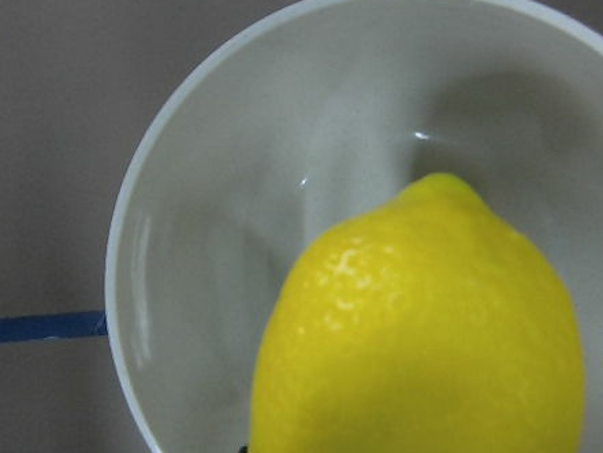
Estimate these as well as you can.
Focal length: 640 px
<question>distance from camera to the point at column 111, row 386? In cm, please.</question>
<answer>25.2 centimeters</answer>
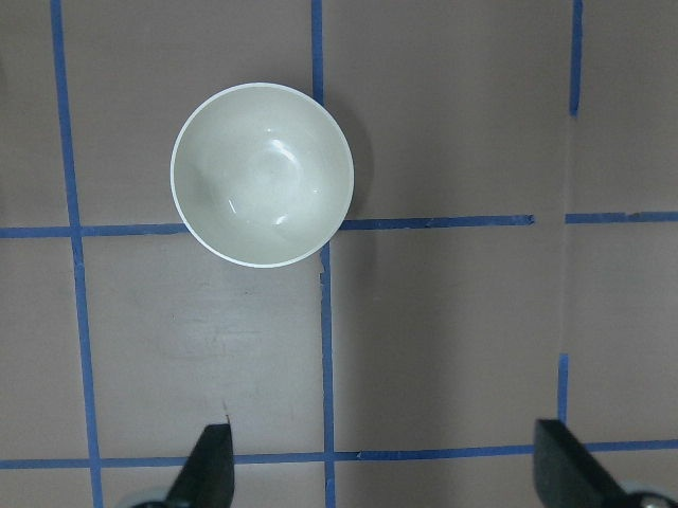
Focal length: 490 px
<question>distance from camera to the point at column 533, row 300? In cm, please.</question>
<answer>48.8 centimeters</answer>
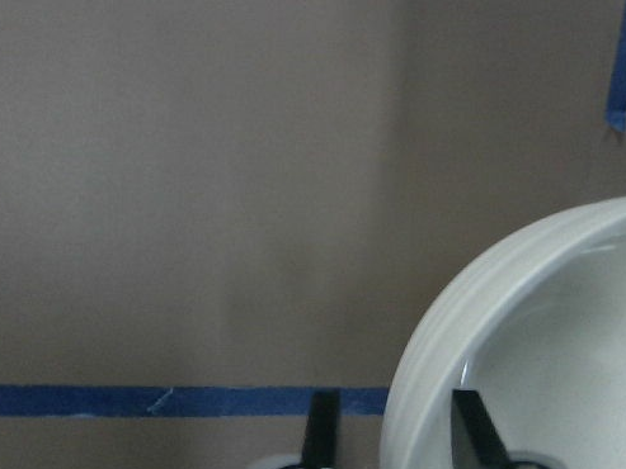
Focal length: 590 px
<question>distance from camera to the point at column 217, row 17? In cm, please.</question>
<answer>16.4 centimeters</answer>
